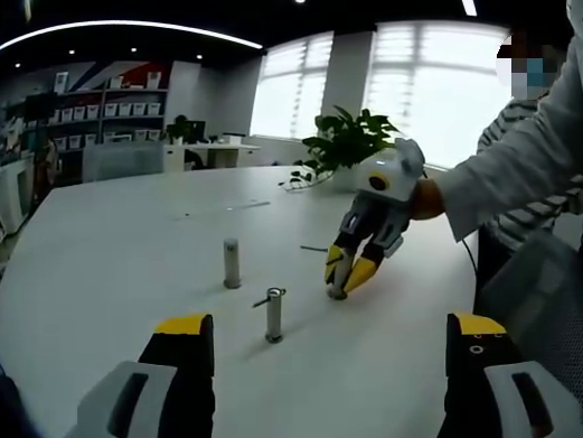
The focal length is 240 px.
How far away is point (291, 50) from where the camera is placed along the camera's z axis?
11.170ft

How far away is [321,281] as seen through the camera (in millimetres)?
340

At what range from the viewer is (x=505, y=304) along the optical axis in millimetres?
234

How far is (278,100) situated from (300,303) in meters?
4.076

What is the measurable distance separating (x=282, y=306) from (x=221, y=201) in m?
0.467

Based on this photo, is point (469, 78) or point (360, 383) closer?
point (360, 383)

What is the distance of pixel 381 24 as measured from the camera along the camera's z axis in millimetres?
2168

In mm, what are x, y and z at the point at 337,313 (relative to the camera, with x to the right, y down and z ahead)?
(54, 117, 274)

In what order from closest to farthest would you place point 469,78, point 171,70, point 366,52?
point 469,78
point 366,52
point 171,70

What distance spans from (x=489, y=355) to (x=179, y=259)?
392 mm

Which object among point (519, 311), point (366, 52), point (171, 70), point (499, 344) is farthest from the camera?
point (171, 70)

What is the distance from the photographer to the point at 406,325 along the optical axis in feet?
0.814

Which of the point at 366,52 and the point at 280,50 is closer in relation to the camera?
the point at 366,52

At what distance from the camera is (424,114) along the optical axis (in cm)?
207.6

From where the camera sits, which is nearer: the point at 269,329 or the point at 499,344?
the point at 499,344

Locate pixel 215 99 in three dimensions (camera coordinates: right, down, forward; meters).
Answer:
(-1.945, -2.856, 5.024)

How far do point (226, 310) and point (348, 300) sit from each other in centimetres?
15.9

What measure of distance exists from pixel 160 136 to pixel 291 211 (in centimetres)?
493.5

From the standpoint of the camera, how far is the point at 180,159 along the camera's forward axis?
2640 millimetres

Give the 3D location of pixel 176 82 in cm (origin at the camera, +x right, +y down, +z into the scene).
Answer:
(-273.7, -300.1, 424.3)

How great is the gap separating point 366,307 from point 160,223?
1.452ft

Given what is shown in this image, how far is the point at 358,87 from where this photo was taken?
8.369 feet

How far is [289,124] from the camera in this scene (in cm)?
361.1
